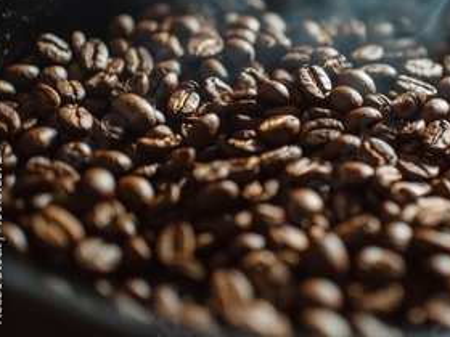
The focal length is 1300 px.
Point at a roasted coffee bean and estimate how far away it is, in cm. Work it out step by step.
Position in the image: (57, 228)
Endpoints: (31, 219), (82, 238)
Apparent size = sqrt((82 - 31)^2 + (238 - 219)^2) = 54 px
Physical size ≈ 1.1 cm
Distance from the camera = focal length * physical size / apparent size = 1300 * 1.1 / 54 = 26.5 cm
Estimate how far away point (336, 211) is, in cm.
27.8
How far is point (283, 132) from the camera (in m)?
0.299
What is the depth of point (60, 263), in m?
0.257
